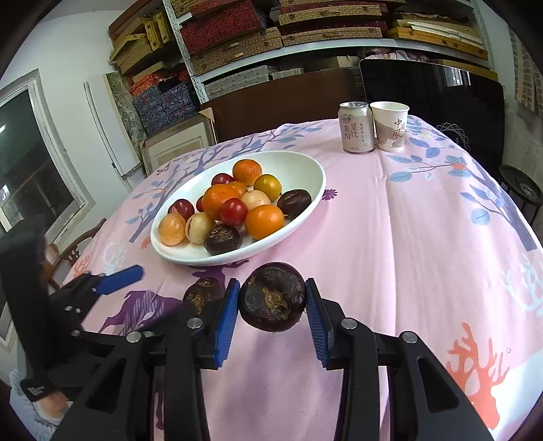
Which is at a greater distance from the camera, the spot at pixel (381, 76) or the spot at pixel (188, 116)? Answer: spot at pixel (188, 116)
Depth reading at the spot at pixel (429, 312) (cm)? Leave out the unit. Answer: 12.3
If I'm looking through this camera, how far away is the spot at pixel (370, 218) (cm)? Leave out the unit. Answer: 21.8
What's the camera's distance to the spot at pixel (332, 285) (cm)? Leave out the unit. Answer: 17.5
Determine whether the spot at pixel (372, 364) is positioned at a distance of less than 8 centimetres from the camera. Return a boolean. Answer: true
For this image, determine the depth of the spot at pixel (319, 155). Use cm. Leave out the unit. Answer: 36.9
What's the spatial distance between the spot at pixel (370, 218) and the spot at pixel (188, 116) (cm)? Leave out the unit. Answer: 141.7
